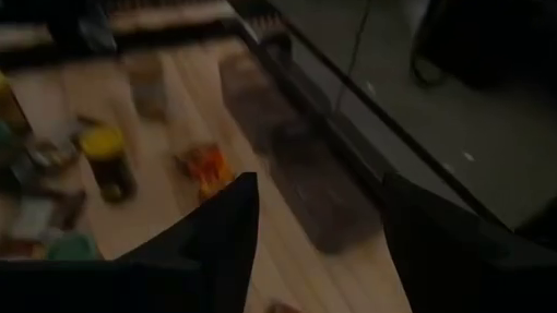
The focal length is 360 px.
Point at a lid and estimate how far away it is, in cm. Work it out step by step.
Pixel: (102, 139)
Endpoints: (80, 143), (122, 143)
Span in pixels = 122 − 80 = 42 px
Real span ≈ 4.9 cm
Depth = focal length × real span / span in pixels = 360 × 4.9 / 42 = 42.0 cm
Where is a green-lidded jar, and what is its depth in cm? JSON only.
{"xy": [1, 161], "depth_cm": 43.6}
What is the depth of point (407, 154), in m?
1.884
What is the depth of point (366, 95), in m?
2.216
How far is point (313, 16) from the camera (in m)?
2.928
